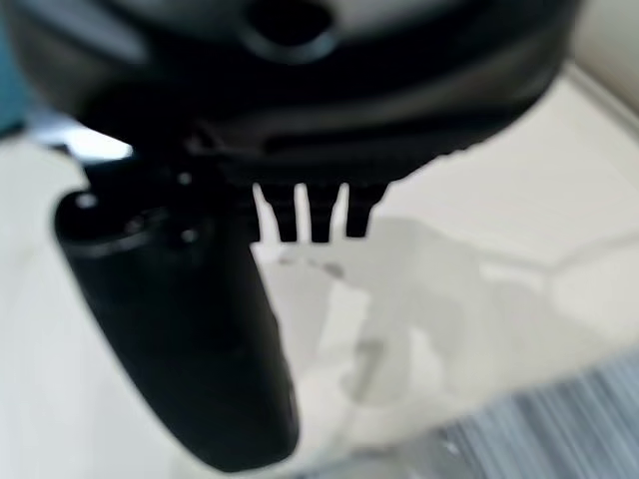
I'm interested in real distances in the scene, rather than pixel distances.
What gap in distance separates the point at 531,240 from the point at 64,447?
404 millimetres

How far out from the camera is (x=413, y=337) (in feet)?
0.717

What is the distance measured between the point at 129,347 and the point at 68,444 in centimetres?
27.7

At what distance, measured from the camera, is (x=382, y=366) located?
0.716ft

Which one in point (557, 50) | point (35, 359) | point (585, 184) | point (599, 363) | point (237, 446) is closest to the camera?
point (557, 50)

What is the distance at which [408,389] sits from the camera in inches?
8.38

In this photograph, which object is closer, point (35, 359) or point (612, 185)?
point (612, 185)

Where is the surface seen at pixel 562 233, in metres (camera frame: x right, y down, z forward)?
(0.176, -0.013, 0.217)

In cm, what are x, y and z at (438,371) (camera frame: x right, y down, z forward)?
(8.5, 8.5, 21.2)

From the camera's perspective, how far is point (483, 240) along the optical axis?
226mm

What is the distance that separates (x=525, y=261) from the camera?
8.48 inches

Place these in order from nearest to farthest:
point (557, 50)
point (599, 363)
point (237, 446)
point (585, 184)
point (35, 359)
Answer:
point (557, 50)
point (237, 446)
point (599, 363)
point (585, 184)
point (35, 359)

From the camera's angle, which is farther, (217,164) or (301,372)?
(301,372)

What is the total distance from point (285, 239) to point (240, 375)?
0.219 ft

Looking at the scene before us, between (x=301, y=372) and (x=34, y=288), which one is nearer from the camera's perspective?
(x=301, y=372)

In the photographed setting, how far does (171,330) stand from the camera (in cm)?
6.8

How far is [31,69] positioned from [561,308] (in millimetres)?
277

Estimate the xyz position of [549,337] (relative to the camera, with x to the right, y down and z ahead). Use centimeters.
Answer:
(15.8, 6.0, 20.6)

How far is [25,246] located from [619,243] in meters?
0.551

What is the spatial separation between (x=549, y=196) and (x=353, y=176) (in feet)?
0.761

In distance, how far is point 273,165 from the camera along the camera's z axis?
0.061 meters

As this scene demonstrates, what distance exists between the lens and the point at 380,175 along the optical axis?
0.221 feet

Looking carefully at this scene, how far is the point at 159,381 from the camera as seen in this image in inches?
2.99
